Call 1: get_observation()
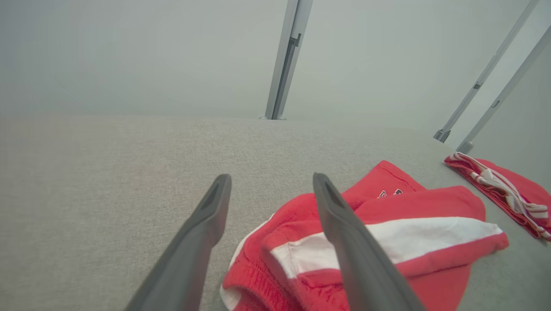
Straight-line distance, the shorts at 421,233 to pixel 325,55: 66cm.
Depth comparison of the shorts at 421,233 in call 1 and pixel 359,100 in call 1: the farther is pixel 359,100 in call 1.
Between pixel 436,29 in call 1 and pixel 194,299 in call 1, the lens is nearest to pixel 194,299 in call 1.
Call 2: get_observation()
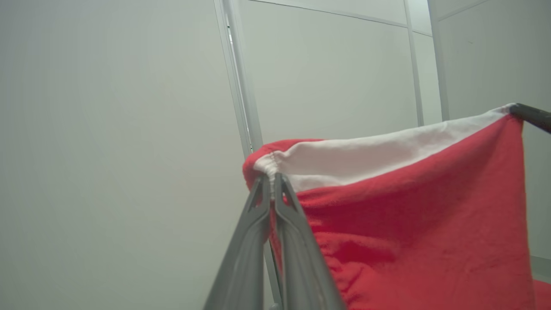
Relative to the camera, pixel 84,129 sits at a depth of 45cm.
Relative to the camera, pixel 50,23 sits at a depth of 39cm.
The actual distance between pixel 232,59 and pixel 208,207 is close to 42cm.
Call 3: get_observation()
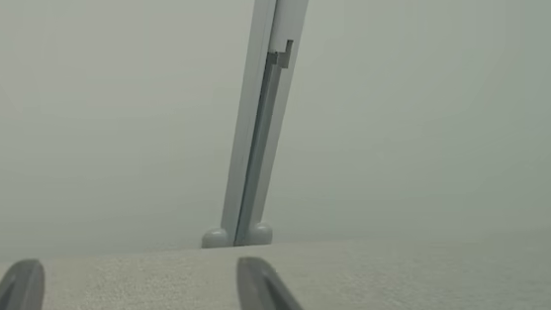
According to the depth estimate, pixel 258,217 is 78cm from the camera.
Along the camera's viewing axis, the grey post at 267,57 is 70cm out.
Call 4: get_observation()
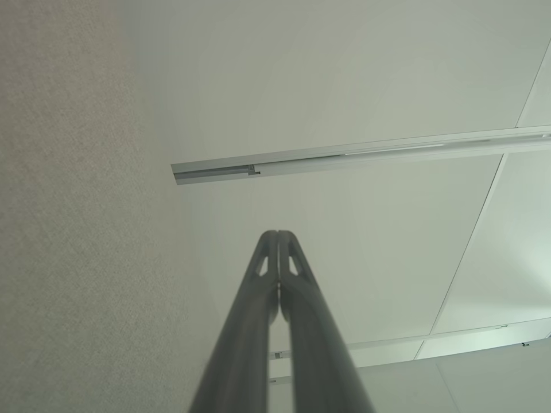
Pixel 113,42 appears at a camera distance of 31cm.
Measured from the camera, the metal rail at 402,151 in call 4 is 67cm away.
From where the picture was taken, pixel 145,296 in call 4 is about 30cm away.
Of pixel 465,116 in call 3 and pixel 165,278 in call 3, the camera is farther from pixel 465,116 in call 3.
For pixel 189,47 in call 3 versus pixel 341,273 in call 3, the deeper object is pixel 189,47 in call 3.
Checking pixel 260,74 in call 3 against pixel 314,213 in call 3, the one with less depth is pixel 260,74 in call 3.
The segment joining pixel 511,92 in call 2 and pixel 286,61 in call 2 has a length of 83cm.
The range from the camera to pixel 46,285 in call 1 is 13cm.
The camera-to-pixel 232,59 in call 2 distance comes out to 56cm.
